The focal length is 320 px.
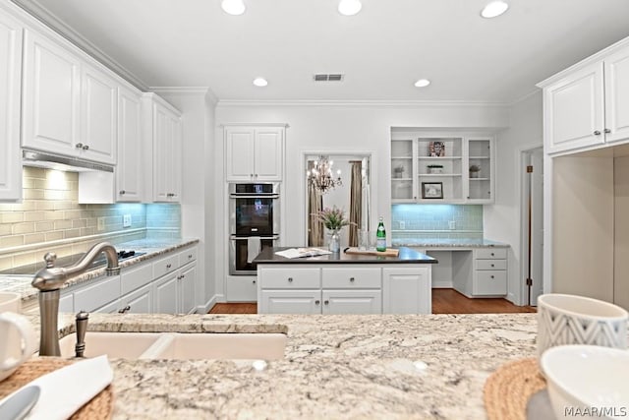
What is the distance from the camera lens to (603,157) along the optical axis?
2695 millimetres

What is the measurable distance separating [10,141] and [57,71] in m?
0.62

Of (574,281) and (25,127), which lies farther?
(574,281)

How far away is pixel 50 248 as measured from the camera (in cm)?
249

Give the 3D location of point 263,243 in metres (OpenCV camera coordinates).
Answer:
(-0.67, 0.44, 4.30)

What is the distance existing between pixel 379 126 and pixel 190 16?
107 inches

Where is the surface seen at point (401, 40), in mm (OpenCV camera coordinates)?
(744, -1446, 2766)

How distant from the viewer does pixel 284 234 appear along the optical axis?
4.37m

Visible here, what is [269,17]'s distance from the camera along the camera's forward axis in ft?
7.95

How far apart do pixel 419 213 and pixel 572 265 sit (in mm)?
2317

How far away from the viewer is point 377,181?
442 centimetres

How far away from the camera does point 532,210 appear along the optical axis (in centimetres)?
414

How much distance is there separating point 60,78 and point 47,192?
91 cm

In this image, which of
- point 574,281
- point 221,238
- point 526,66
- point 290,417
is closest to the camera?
point 290,417

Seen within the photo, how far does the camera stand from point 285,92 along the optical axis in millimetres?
4035

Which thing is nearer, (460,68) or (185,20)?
(185,20)

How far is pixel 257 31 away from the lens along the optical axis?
263 cm

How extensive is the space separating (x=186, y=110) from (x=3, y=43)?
2219 mm

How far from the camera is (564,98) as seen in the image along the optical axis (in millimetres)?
2621

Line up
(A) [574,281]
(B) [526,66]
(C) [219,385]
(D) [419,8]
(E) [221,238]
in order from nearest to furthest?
(C) [219,385], (D) [419,8], (A) [574,281], (B) [526,66], (E) [221,238]

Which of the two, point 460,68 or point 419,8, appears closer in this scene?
point 419,8

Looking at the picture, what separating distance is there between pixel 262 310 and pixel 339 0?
243 centimetres

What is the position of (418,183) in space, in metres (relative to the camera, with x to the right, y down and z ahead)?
(1.51, -0.39, 4.71)
